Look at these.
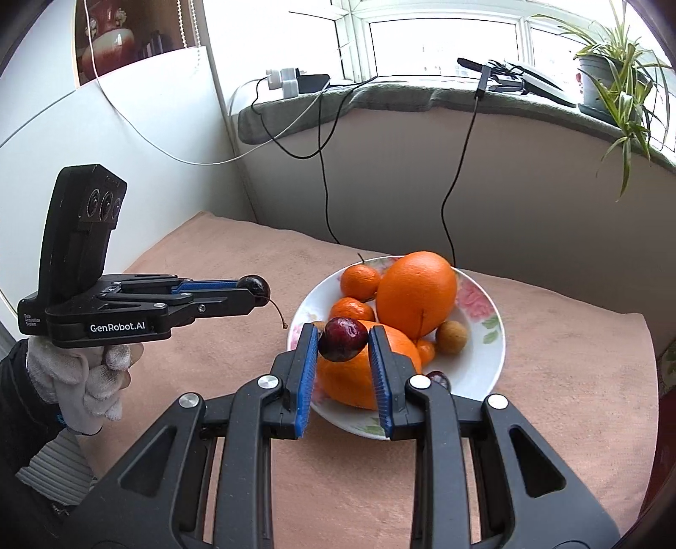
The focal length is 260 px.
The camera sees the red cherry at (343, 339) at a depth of 115 millimeters.
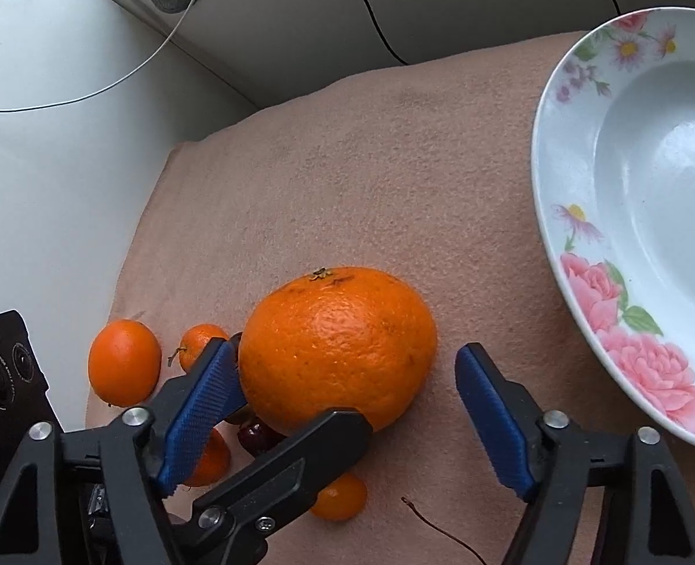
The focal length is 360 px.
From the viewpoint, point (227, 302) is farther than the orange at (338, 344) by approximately 127 millimeters.
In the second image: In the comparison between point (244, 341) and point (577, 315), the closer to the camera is point (577, 315).
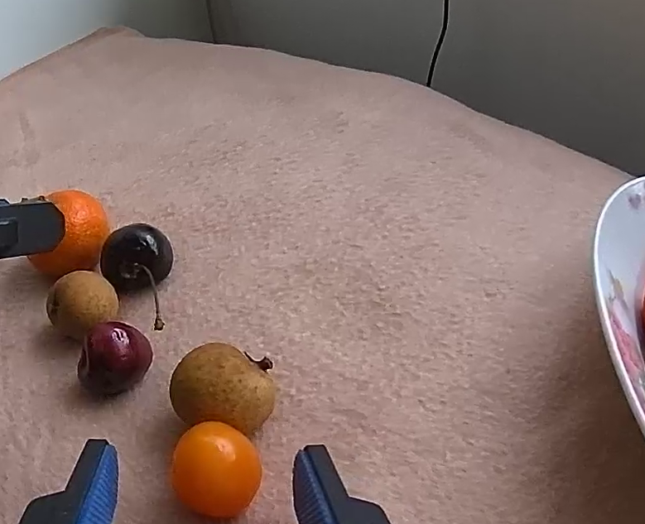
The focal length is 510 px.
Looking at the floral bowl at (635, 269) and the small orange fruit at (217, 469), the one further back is the floral bowl.
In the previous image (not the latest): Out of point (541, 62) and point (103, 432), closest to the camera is point (103, 432).
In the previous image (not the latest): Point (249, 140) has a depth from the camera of 284 millimeters.
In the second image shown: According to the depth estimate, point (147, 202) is 386 millimeters from the camera.
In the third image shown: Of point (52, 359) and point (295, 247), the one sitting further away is point (295, 247).
